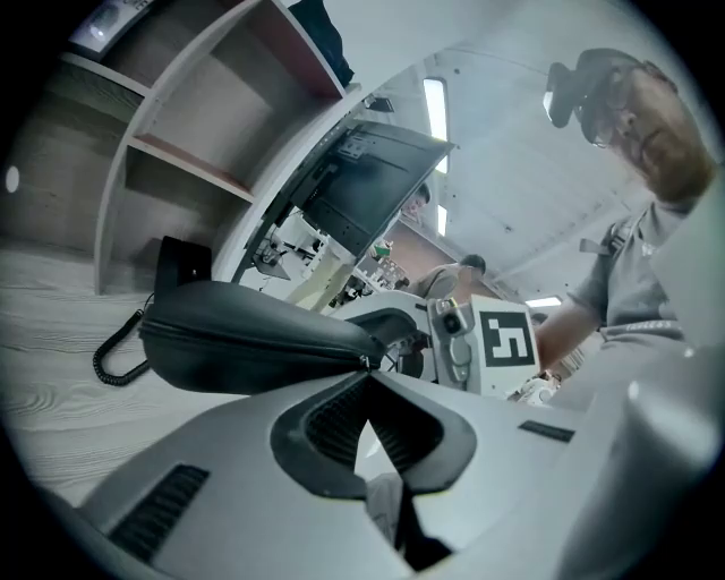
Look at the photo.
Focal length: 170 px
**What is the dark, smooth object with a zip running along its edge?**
A zipped carrying case

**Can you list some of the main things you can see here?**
Shelves, a screen, a dark zipped case, people, ceiling lights

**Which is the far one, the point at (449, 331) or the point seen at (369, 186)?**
the point seen at (369, 186)

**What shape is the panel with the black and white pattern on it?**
Roughly square

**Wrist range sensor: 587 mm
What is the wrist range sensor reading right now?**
The wrist range sensor reads 587 mm.

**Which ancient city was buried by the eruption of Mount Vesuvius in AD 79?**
Pompeii was buried by the eruption of Mount Vesuvius in AD 79.

